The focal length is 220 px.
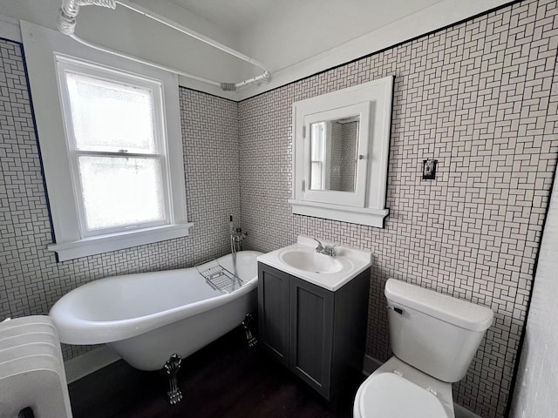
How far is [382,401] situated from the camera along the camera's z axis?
3.34ft

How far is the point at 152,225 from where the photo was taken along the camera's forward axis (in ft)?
6.57

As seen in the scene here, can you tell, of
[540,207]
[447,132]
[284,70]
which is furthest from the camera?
[284,70]

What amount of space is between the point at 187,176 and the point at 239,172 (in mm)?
600

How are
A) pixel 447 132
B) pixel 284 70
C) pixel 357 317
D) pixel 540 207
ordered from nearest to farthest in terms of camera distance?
pixel 540 207 → pixel 447 132 → pixel 357 317 → pixel 284 70

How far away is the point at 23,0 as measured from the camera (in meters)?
1.31

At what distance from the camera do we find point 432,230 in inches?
52.3

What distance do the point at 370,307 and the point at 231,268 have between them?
1.38m

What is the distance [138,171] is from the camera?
6.25 ft

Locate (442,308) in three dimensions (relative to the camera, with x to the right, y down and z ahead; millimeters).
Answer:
(850, 519, 1154)

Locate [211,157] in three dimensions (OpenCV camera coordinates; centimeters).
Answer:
(-69, -53, 227)

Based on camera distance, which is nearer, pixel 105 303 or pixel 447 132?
pixel 447 132

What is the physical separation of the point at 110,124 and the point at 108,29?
2.13ft

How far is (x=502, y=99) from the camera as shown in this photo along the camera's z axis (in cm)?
107

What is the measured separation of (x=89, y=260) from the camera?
1.68m

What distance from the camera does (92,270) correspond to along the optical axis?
1700 millimetres

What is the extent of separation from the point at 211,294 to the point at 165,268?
50 cm

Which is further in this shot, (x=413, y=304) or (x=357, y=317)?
(x=357, y=317)

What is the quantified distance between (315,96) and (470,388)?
2.16 meters

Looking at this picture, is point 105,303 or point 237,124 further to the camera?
point 237,124

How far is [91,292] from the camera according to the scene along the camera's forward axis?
159 centimetres

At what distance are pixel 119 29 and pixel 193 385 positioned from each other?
8.63 feet

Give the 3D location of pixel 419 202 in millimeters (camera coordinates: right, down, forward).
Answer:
(861, -40, 1357)
